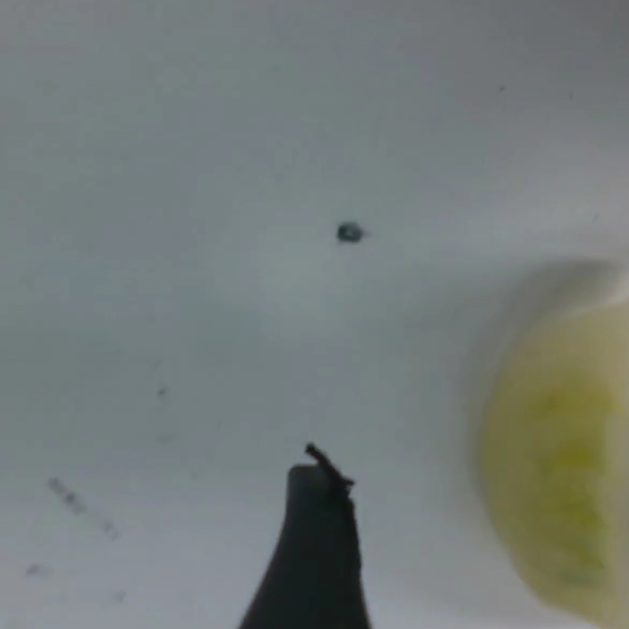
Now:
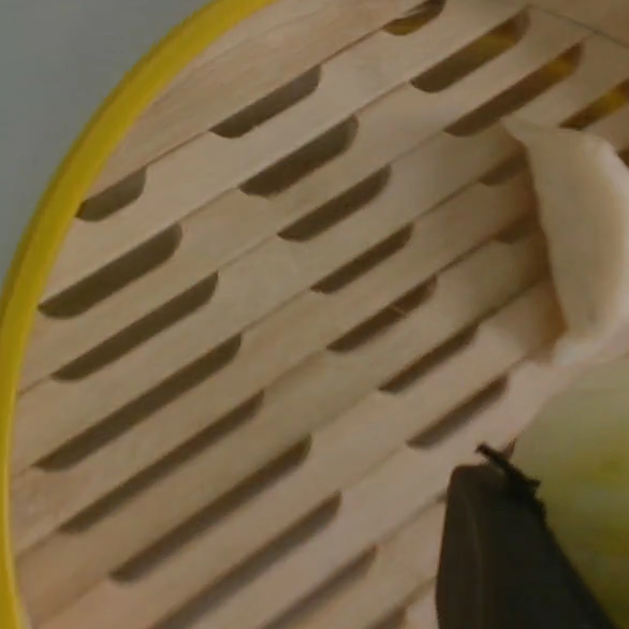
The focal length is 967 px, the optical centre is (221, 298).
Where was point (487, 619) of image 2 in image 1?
on the gripper
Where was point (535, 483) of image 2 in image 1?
on the gripper
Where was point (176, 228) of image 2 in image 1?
out of view
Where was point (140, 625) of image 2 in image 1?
out of view
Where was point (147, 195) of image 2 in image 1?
out of view
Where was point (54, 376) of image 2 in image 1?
out of view
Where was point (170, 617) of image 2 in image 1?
out of view
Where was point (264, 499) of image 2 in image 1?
out of view
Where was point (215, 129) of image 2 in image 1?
out of view
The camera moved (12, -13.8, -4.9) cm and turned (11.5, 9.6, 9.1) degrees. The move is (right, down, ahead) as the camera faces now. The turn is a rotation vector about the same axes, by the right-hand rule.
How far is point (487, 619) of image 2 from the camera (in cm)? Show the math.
Match in image 1: it moves with the camera, so can't triangulate
Depth by eye ≈ 8.5 cm
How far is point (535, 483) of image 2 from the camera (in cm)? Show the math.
Match in image 1: it moves with the camera, so can't triangulate
Depth by eye ≈ 10.8 cm
